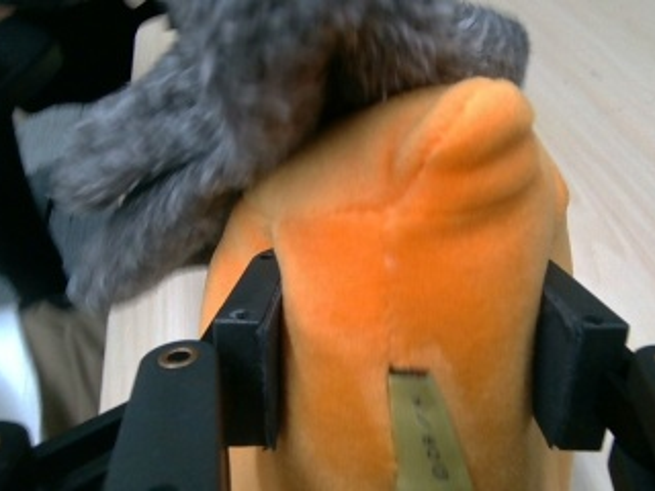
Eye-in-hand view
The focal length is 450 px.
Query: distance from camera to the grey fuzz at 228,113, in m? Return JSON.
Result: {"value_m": 0.074}
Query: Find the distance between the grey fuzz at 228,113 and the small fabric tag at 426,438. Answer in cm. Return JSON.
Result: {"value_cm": 6.2}
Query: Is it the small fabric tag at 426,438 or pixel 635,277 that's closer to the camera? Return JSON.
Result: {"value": "small fabric tag at 426,438"}
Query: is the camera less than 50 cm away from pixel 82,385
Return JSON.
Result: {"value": true}
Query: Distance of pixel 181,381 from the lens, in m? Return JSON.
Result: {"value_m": 0.064}
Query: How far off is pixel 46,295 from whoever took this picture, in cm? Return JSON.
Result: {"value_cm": 50.6}
